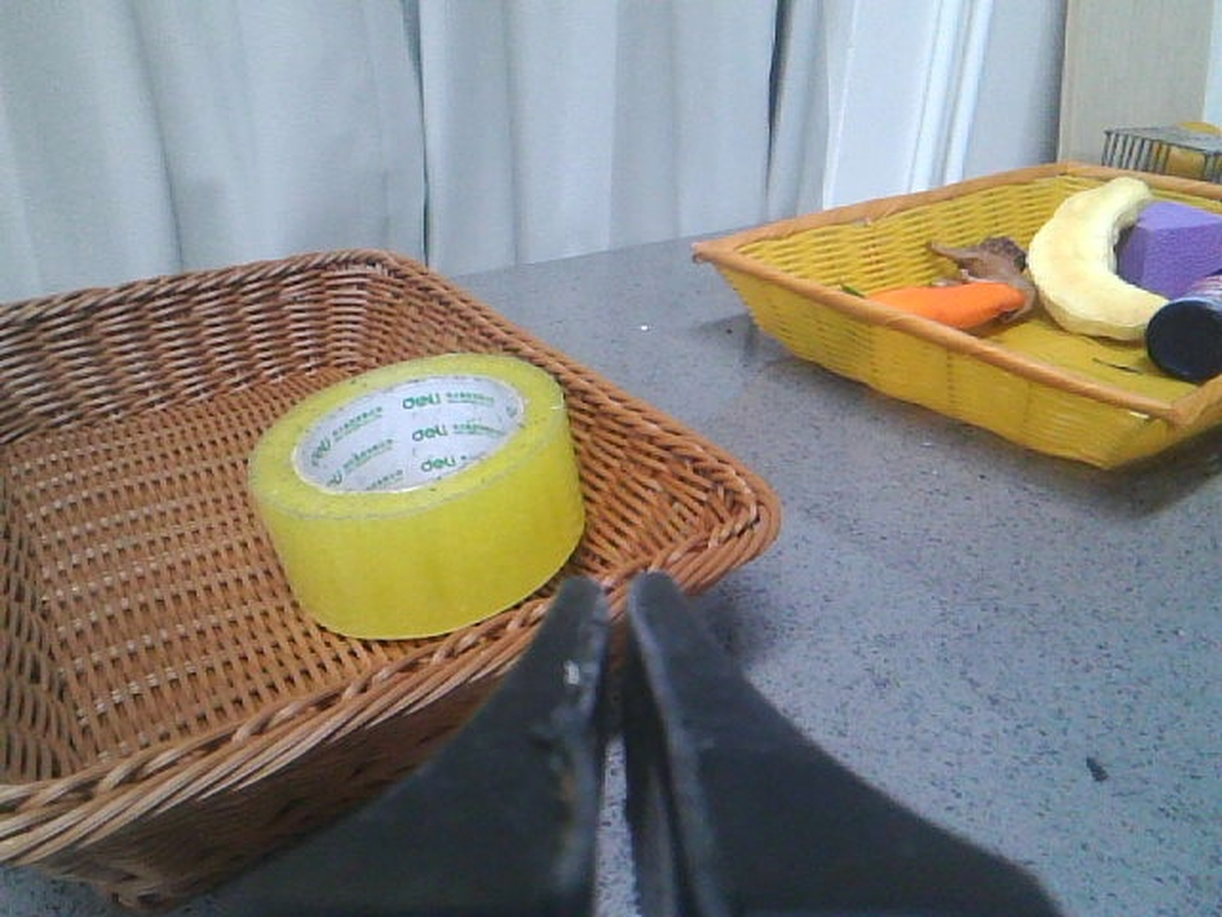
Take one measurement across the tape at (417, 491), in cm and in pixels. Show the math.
True span ≈ 10.2 cm
Edge pixels: (275, 546), (572, 447)
Span in pixels = √((572 - 275)² + (546 - 447)²) = 313 px
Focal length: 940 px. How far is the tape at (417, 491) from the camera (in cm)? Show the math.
Distance = focal length × true span / span in pixels = 940 × 10.2 / 313 = 30.6 cm
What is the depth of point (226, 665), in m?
0.309
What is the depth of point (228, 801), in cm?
20.7
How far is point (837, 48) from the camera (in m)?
0.853
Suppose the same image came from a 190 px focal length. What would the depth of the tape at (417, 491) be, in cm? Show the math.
Distance = focal length × true span / span in pixels = 190 × 10.2 / 313 = 6.2 cm
